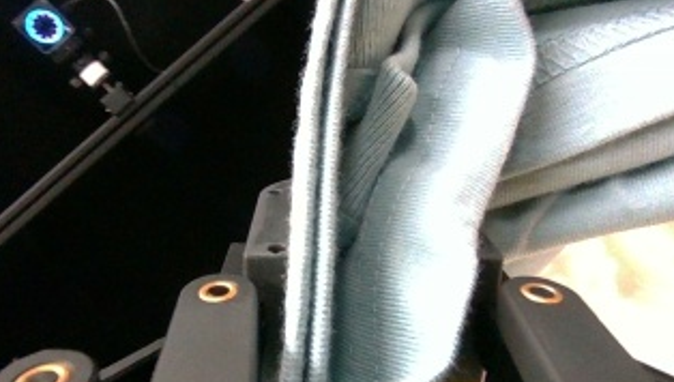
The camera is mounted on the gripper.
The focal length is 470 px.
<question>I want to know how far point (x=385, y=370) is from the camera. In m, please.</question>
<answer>0.07 metres.</answer>
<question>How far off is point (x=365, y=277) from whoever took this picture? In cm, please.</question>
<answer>8 centimetres.</answer>
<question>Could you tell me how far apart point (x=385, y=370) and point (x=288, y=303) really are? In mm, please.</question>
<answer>17 millimetres.</answer>
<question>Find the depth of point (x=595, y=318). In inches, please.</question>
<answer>3 inches.</answer>
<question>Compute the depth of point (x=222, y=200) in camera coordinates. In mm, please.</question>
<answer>919 millimetres.</answer>
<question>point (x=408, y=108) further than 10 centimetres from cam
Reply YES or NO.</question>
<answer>NO.</answer>
